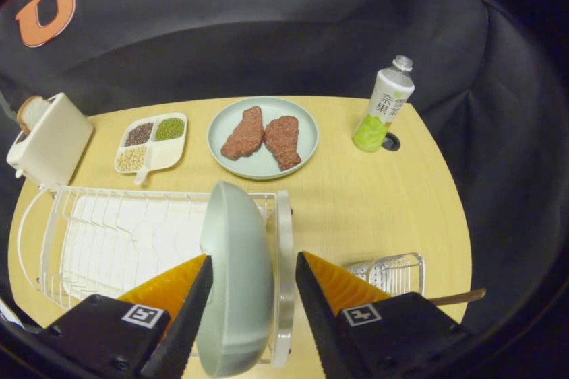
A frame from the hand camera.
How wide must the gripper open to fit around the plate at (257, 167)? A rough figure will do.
22 centimeters

